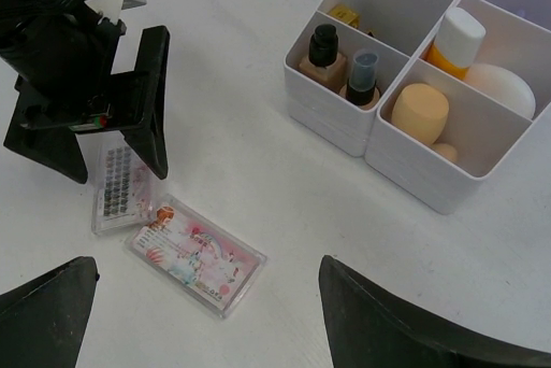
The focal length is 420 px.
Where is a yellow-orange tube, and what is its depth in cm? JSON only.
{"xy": [455, 44], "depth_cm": 29.5}
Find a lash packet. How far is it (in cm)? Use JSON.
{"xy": [119, 187], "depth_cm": 41.4}
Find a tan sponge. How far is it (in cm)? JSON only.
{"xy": [420, 111], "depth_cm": 31.2}
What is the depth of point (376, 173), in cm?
38.6
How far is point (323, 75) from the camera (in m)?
0.356
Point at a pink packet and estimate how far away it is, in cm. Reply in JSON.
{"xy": [198, 255], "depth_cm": 36.6}
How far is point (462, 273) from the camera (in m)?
0.339
